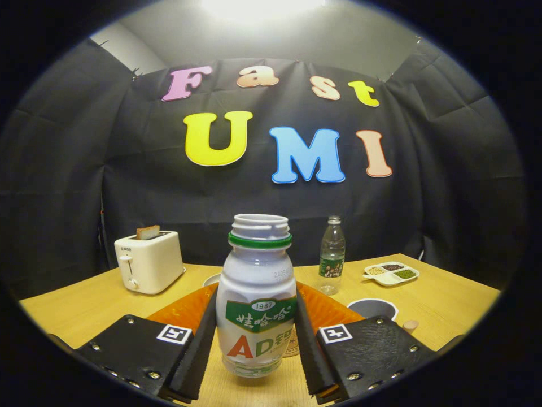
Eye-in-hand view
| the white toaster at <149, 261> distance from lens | 33.6 cm |
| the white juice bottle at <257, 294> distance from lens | 9.4 cm |
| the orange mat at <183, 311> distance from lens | 8.4 cm |
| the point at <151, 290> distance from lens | 32.6 cm |
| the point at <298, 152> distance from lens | 83.7 cm |
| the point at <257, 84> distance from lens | 84.2 cm |
